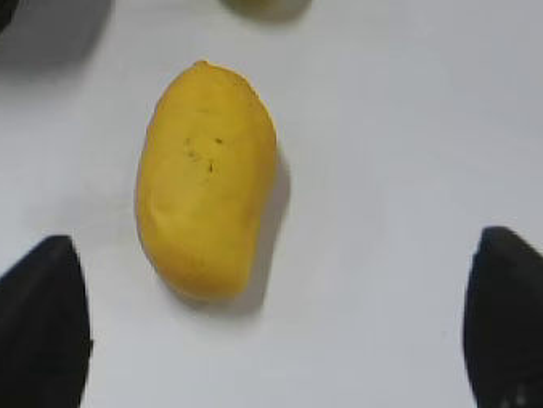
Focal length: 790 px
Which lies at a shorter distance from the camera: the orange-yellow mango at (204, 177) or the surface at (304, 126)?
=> The orange-yellow mango at (204, 177) is closer to the camera.
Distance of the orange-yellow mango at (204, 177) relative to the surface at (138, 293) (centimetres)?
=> Somewhere around 6.3 cm.
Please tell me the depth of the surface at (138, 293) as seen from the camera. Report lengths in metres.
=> Depth: 0.343 m.
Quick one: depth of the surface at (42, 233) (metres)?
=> Close to 0.357 m.
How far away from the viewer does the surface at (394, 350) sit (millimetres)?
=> That's 329 mm.
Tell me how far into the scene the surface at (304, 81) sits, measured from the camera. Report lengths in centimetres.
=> I'd say 40.3 cm.
